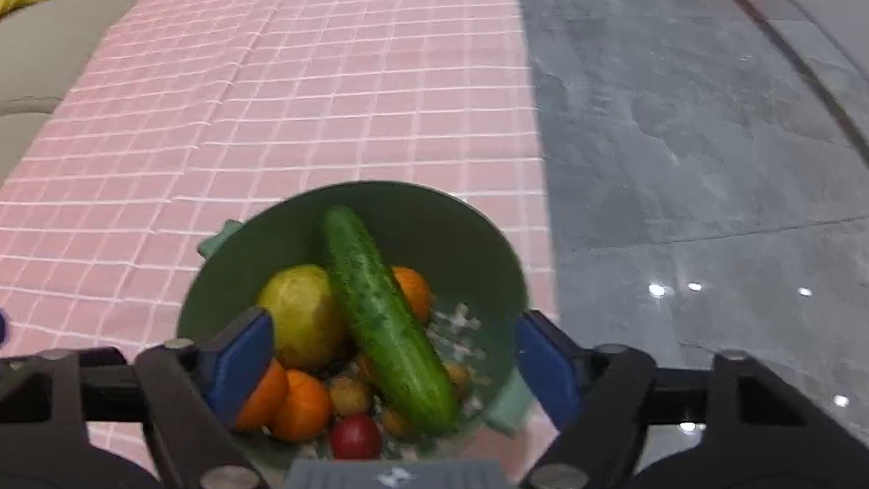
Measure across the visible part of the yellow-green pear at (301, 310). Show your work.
Actual span: about 6.7 cm
Edge pixels: (287, 268), (322, 369)
Span in the image = sqrt((322 - 287)^2 + (369 - 268)^2) = 107 px
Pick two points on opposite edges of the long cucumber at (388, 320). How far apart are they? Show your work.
Actual span: about 3.5 cm
Edge pixels: (355, 339), (412, 308)
Span in the image = sqrt((412 - 355)^2 + (339 - 308)^2) = 65 px
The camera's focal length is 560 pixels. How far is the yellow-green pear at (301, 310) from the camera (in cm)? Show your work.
Depth = focal length * actual span / span in the image = 560 * 6.7 / 107 = 35.1 cm
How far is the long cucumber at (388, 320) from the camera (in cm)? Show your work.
Depth = focal length * actual span / span in the image = 560 * 3.5 / 65 = 30.2 cm
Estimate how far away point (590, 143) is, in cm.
109.5
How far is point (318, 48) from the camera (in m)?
0.68
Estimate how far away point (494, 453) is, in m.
0.30
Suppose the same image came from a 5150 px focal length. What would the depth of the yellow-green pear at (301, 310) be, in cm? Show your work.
Depth = focal length * actual span / span in the image = 5150 * 6.7 / 107 = 322.5 cm
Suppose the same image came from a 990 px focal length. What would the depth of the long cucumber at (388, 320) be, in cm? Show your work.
Depth = focal length * actual span / span in the image = 990 * 3.5 / 65 = 53.3 cm
